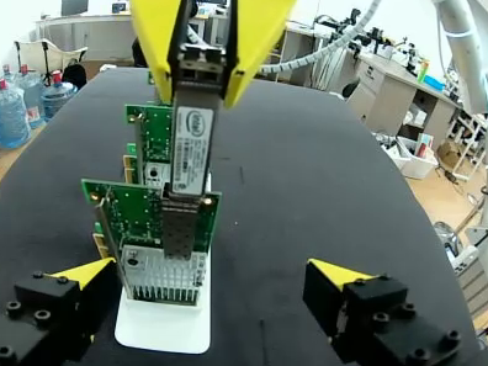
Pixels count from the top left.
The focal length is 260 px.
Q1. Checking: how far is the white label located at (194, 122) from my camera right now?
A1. Roughly 0.094 meters.

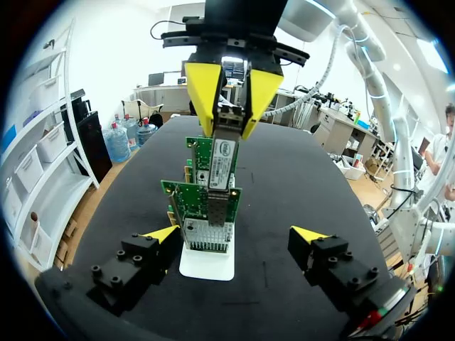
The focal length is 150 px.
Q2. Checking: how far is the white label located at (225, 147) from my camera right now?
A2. Roughly 0.090 meters.

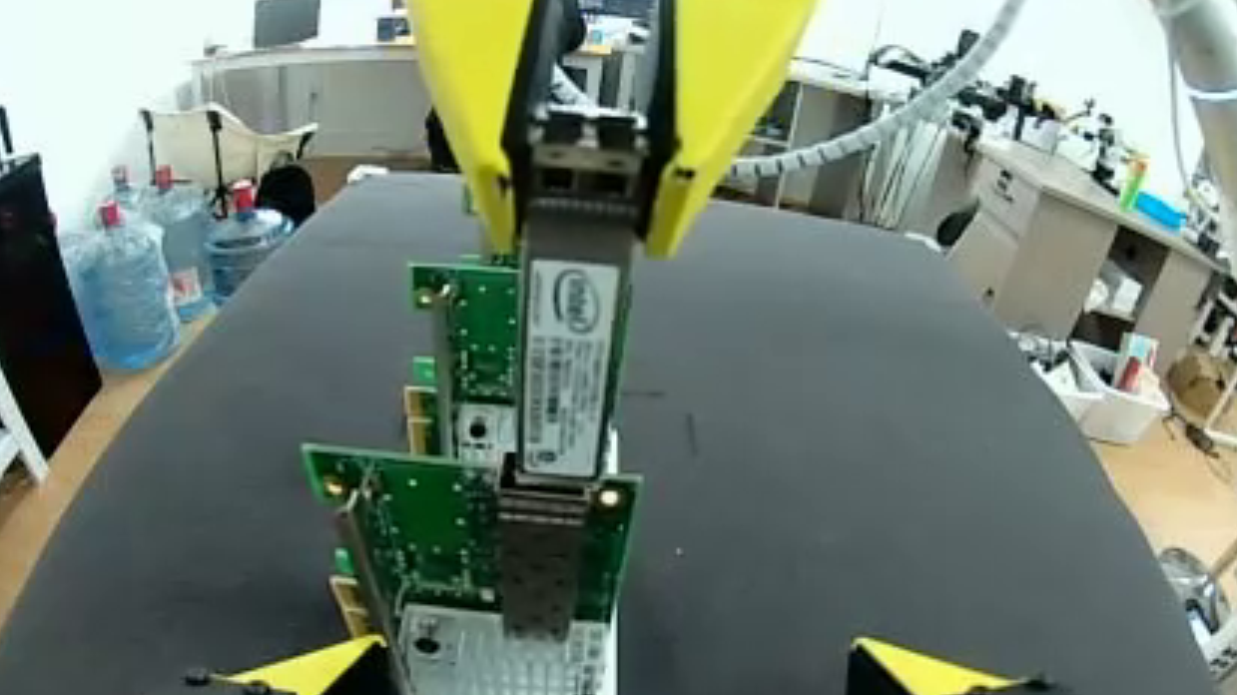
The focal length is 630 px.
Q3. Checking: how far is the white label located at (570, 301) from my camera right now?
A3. Roughly 0.092 meters.

